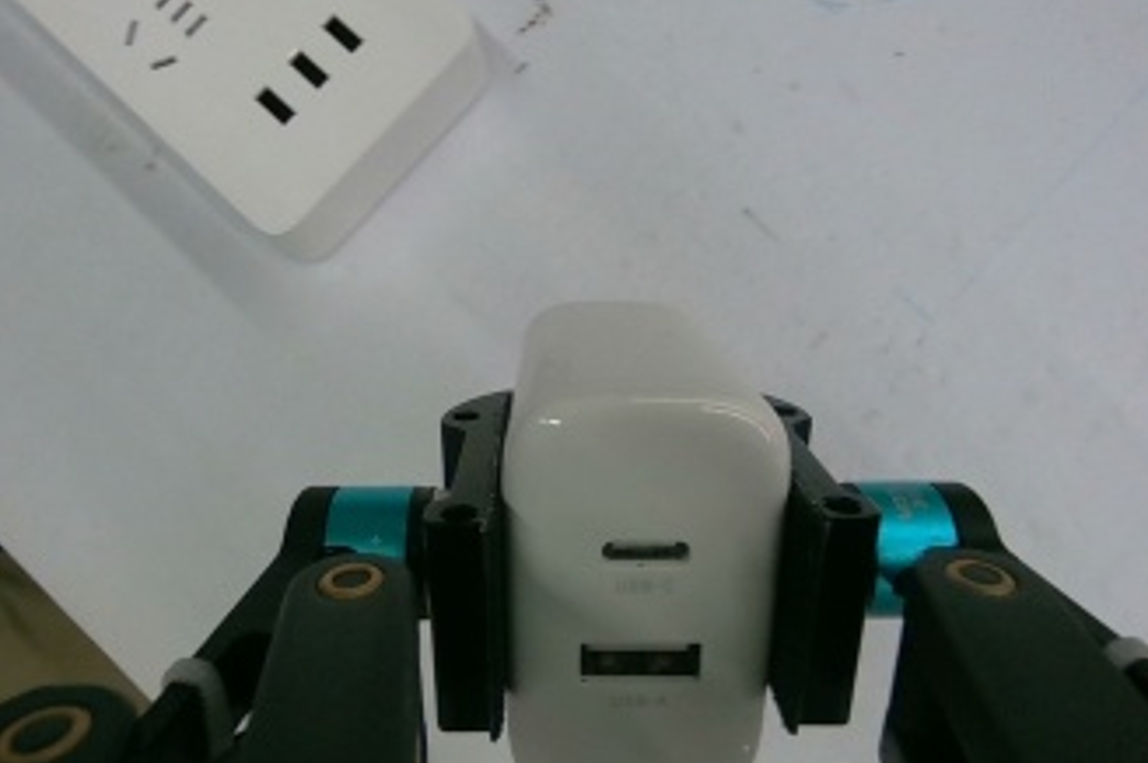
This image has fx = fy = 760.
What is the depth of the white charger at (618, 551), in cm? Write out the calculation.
Real size ≈ 2.9 cm
Opposite edges: (512, 551), (775, 551)
Size in the image = 775 - 512 = 263 px
Depth = focal length · real size / size in the image = 760 · 2.9 / 263 = 8.4 cm
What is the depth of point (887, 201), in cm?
23.1
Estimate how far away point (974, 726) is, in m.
0.057
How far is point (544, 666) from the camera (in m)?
0.087
